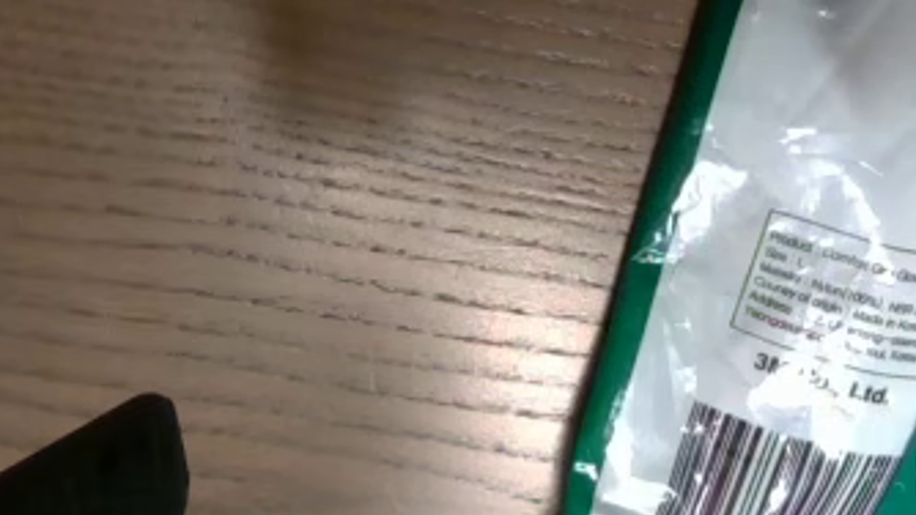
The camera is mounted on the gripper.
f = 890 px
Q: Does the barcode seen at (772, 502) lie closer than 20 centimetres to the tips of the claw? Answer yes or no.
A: Yes
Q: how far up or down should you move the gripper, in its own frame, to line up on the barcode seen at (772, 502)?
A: Down: 5.1 centimetres
